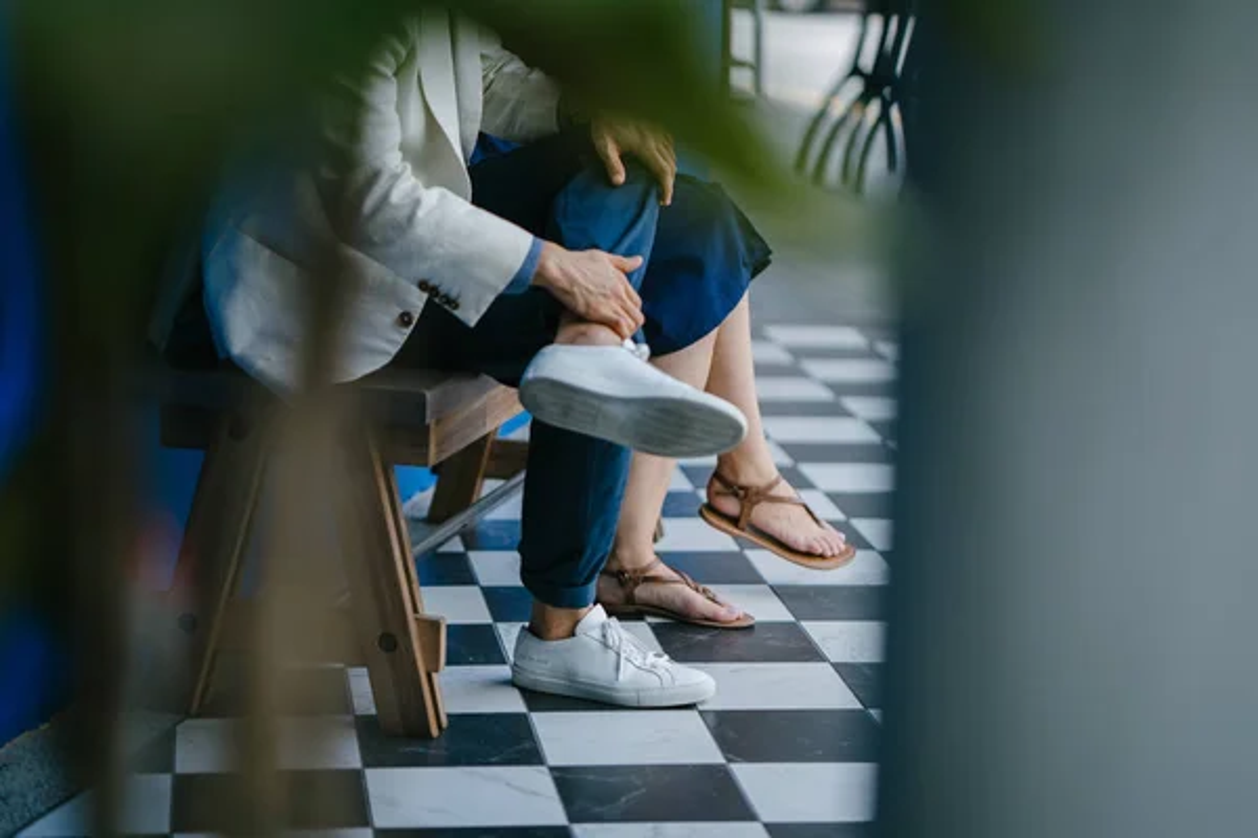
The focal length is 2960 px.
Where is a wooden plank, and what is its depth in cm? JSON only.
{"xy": [384, 598], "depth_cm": 398.2}
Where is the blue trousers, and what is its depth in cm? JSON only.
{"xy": [531, 323], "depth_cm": 404.7}
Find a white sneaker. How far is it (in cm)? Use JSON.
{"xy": [627, 403], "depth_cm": 376.0}
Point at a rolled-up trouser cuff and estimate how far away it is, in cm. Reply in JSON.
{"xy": [560, 593], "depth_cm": 425.5}
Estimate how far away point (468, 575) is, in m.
4.92
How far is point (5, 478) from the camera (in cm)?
206.5
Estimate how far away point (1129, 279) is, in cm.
248.8
